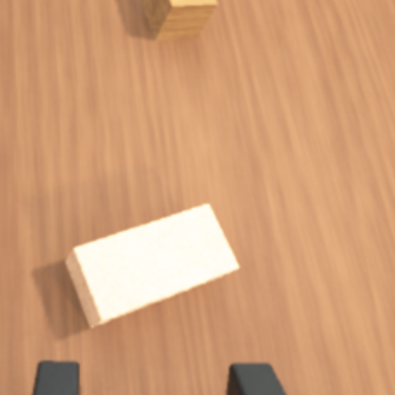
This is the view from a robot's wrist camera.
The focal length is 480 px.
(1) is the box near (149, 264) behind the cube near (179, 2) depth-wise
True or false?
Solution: false
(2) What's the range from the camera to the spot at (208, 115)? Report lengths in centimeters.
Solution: roughly 36.1 cm
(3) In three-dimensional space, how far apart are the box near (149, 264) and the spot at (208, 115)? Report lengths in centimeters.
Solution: roughly 13.9 cm
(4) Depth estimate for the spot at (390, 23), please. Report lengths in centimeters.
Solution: roughly 48.0 cm
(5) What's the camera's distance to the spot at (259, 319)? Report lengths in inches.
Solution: roughly 12.4 in
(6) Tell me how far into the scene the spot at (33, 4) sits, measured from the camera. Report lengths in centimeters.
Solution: roughly 33.7 cm
